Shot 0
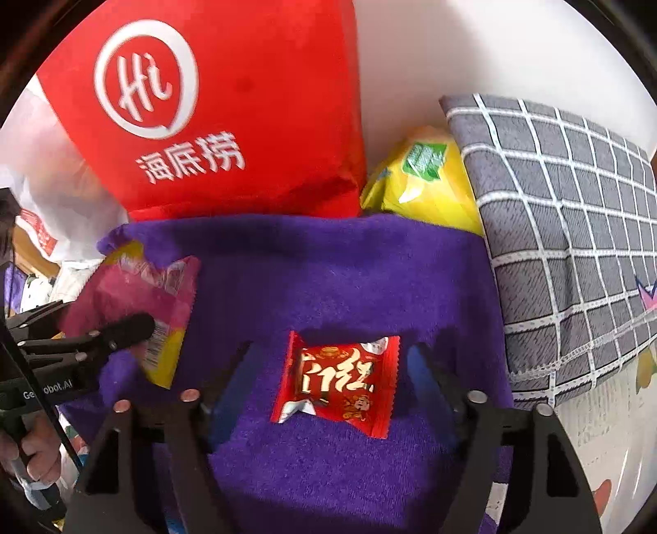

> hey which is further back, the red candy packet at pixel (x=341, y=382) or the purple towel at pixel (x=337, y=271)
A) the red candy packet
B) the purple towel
B
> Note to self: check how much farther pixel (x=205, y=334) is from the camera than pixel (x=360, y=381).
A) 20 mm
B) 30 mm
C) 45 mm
C
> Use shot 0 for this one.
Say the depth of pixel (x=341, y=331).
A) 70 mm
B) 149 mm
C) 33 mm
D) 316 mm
B
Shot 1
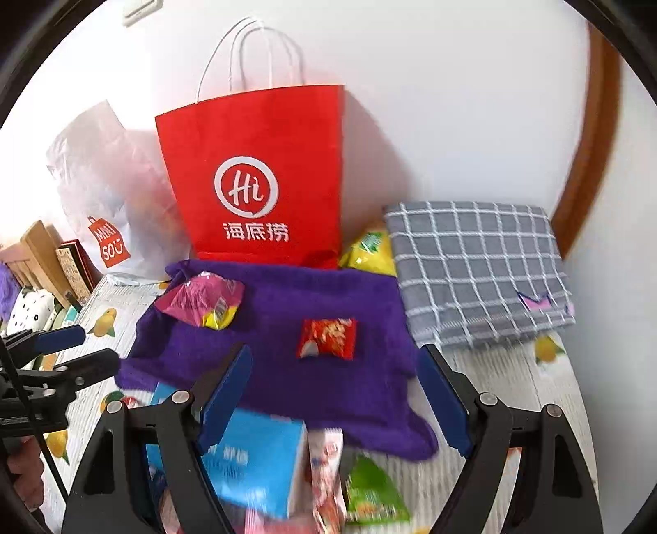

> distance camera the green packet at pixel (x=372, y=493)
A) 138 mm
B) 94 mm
A
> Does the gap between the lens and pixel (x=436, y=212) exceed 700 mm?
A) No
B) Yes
A
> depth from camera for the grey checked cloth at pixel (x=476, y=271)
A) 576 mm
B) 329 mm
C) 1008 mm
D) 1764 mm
B
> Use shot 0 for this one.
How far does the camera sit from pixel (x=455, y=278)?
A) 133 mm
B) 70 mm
A
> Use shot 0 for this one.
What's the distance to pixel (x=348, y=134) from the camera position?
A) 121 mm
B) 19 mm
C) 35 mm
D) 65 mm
A
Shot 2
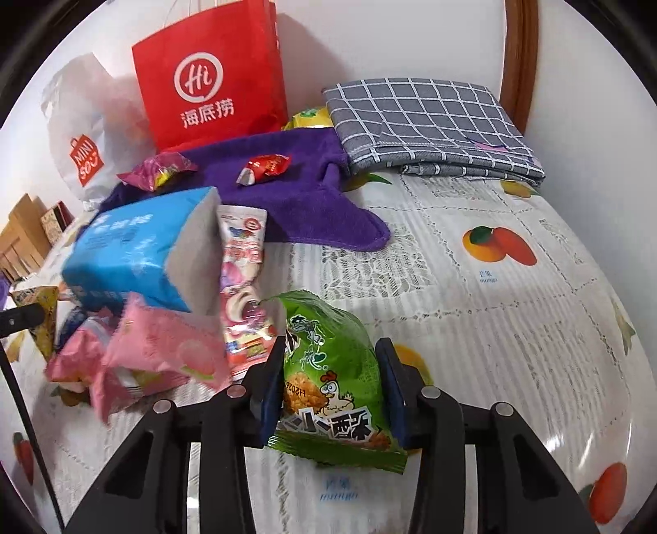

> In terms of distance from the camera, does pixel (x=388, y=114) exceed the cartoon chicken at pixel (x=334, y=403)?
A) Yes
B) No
A
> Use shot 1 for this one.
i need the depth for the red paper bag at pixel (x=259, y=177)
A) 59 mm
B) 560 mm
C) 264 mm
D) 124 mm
C
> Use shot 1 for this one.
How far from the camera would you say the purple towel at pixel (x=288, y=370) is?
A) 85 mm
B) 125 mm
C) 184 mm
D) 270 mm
D
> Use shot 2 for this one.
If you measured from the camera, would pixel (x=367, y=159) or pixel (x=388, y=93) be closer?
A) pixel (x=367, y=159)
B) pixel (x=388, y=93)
A
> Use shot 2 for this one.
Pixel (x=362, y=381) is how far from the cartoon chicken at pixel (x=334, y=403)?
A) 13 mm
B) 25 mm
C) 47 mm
A
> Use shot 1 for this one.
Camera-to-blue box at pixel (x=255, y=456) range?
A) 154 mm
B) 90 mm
A
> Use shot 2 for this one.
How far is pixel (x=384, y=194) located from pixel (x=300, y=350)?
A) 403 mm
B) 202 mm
B
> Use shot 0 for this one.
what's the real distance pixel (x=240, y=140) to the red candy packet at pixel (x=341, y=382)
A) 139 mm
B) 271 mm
A
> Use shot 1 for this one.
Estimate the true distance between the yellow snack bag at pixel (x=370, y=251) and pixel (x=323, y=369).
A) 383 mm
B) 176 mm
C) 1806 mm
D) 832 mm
B
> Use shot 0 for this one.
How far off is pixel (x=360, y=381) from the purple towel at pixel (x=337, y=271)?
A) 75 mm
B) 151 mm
A
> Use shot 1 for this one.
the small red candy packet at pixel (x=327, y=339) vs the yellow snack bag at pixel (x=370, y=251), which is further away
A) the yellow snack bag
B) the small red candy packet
A
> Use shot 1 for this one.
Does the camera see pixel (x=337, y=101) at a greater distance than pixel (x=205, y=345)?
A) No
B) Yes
A
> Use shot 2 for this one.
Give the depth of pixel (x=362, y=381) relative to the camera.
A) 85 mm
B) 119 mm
A
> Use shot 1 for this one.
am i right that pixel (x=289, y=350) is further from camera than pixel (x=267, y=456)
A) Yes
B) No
A
